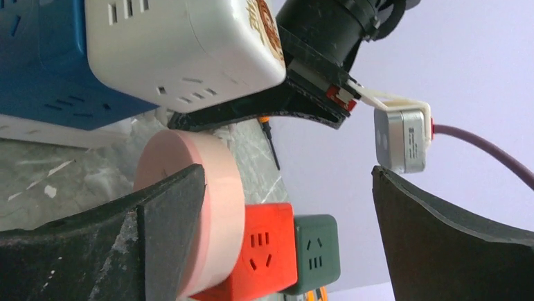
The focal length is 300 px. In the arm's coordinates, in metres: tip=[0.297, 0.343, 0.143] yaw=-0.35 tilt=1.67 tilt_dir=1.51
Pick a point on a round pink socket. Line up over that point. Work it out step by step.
Round pink socket: pixel (176, 148)
Where the gripper would land: (215, 190)
Error right in the image ~ -0.019 m
Error up in the image ~ 0.022 m
Image right, in the arm's axes = (cos(yaw), sin(yaw)) = (cos(-0.35), sin(-0.35)) = (0.939, -0.343)
Image up, in the arm's axes = (-sin(yaw), cos(yaw)) = (0.343, 0.939)
Move = error right * image right + error up * image up = -0.019 * (0.939, -0.343) + 0.022 * (0.343, 0.939) = (-0.010, 0.027) m
Target = tip + move = (0.297, 0.343) + (-0.010, 0.027) = (0.287, 0.370) m
Distance to move = sqrt((-0.010)**2 + 0.027**2) = 0.029 m
Lined up before the move (within 0.02 m)? 0.029 >= 0.02, so no
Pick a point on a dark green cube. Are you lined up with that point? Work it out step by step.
Dark green cube: pixel (316, 233)
Where the gripper would land: (215, 190)
Error right in the image ~ 0.104 m
Error up in the image ~ 0.047 m, after correcting for the viewing angle (in raw pixels, the point is below the landing spot)
Image right, in the arm's axes = (cos(yaw), sin(yaw)) = (cos(-0.35), sin(-0.35)) = (0.939, -0.343)
Image up, in the arm's axes = (-sin(yaw), cos(yaw)) = (0.343, 0.939)
Move = error right * image right + error up * image up = 0.104 * (0.939, -0.343) + 0.047 * (0.343, 0.939) = (0.114, 0.008) m
Target = tip + move = (0.297, 0.343) + (0.114, 0.008) = (0.411, 0.351) m
Distance to move = sqrt(0.114**2 + 0.008**2) = 0.114 m
Lined up (within 0.02 m)? 0.114 >= 0.02, so no
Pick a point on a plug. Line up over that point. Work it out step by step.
Plug: pixel (186, 20)
Where the gripper would land: (215, 190)
Error right in the image ~ -0.081 m
Error up in the image ~ -0.020 m, after correcting for the viewing angle (in raw pixels, the point is above the landing spot)
Image right, in the arm's axes = (cos(yaw), sin(yaw)) = (cos(-0.35), sin(-0.35)) = (0.939, -0.343)
Image up, in the arm's axes = (-sin(yaw), cos(yaw)) = (0.343, 0.939)
Move = error right * image right + error up * image up = -0.081 * (0.939, -0.343) + (-0.020) * (0.343, 0.939) = (-0.083, 0.009) m
Target = tip + move = (0.297, 0.343) + (-0.083, 0.009) = (0.214, 0.352) m
Distance to move = sqrt((-0.083)**2 + 0.009**2) = 0.083 m
Lined up before the move (within 0.02 m)? 0.083 >= 0.02, so no
